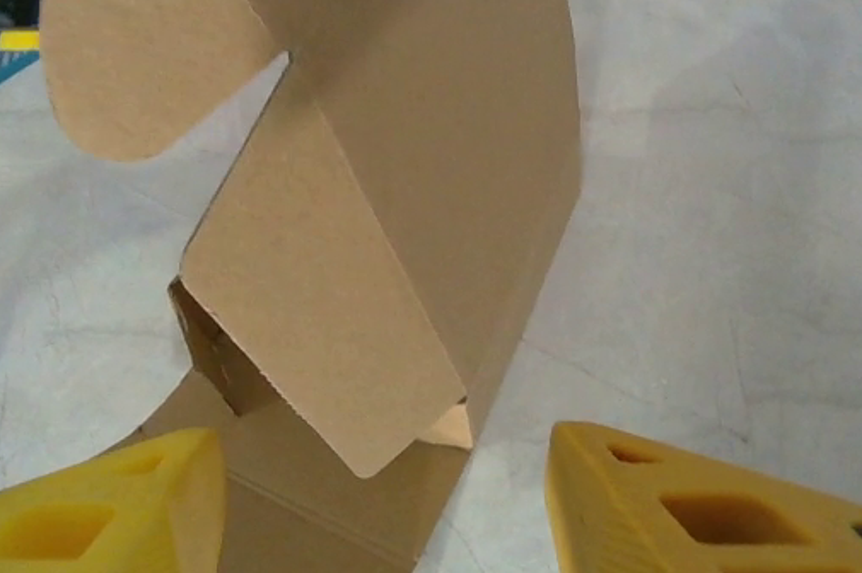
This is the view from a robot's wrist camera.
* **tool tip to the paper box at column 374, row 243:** 3.3 inches.
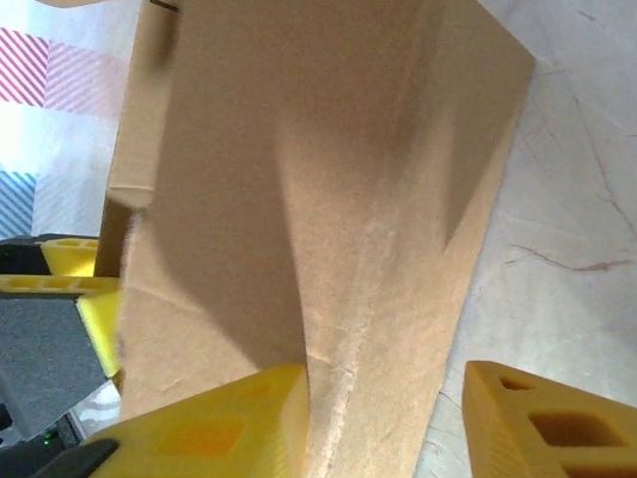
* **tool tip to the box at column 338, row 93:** 2.3 inches.
